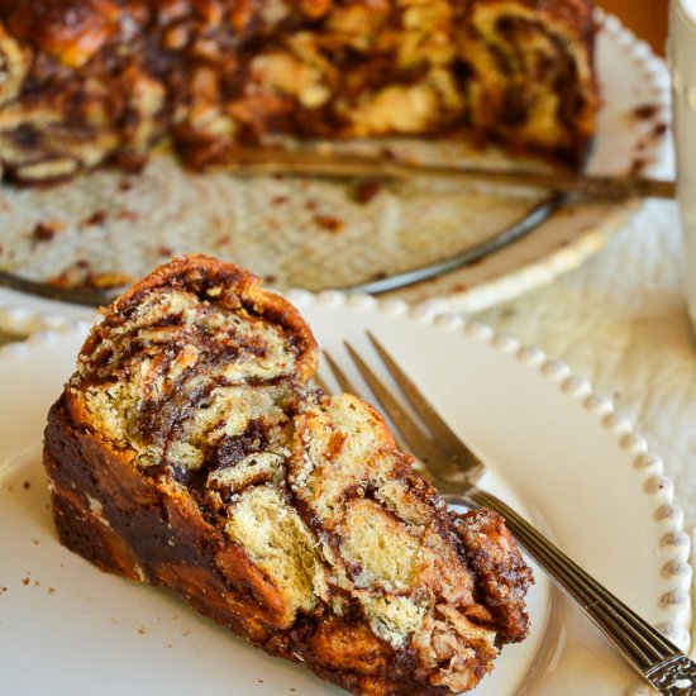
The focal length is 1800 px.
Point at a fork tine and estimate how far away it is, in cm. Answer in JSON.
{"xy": [428, 411], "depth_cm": 44.3}
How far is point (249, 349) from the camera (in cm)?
39.9
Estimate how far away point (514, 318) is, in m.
0.527
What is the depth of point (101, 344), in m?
0.389
